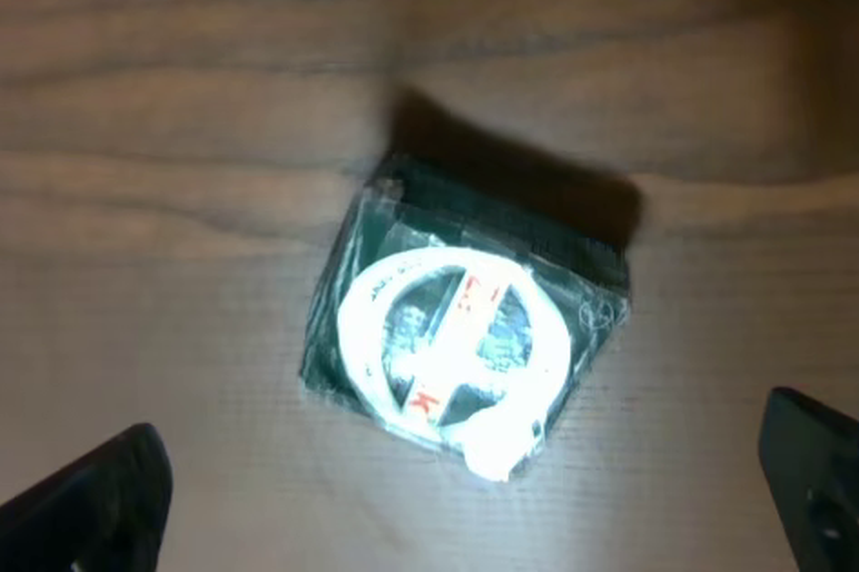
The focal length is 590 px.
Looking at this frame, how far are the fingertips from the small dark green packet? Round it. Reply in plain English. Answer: 4 centimetres, roughly.
